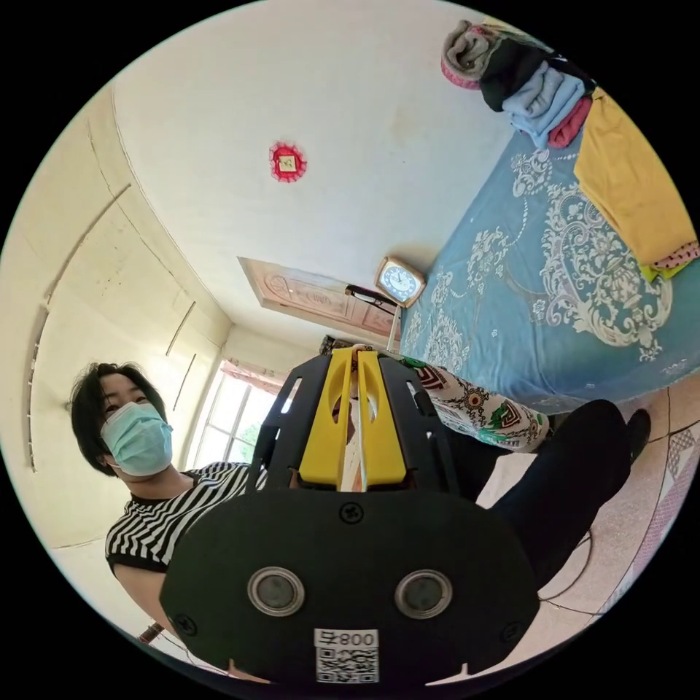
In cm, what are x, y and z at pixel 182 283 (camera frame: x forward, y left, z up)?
(228.0, 252.7, 106.7)

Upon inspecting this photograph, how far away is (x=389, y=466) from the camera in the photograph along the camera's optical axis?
6.2 cm

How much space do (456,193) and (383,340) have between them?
233.2 cm

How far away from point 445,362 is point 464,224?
0.864 m

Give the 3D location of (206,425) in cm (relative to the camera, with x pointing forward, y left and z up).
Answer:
(361.4, 319.4, -150.5)

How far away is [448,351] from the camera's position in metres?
0.914

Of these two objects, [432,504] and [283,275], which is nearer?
[432,504]

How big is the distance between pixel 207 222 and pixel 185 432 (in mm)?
3966

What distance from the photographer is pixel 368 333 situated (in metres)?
3.112

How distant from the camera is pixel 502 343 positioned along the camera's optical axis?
0.546 meters

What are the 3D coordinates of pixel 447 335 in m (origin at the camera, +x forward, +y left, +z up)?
(0.948, -0.461, 0.099)

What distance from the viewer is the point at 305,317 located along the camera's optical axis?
3061mm

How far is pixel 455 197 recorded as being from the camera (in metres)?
0.918

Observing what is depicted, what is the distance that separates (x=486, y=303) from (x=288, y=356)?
3.808 metres

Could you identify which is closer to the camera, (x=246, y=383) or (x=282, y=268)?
(x=282, y=268)

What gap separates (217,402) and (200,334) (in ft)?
5.137

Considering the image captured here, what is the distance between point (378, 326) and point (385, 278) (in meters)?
1.149

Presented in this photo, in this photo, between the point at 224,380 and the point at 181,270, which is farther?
the point at 224,380

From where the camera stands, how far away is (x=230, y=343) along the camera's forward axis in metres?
3.954

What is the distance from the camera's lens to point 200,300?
2.815m

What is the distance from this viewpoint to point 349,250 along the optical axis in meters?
1.612

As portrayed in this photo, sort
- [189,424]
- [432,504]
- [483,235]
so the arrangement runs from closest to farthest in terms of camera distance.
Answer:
1. [432,504]
2. [483,235]
3. [189,424]

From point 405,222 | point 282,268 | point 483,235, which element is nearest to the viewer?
point 483,235
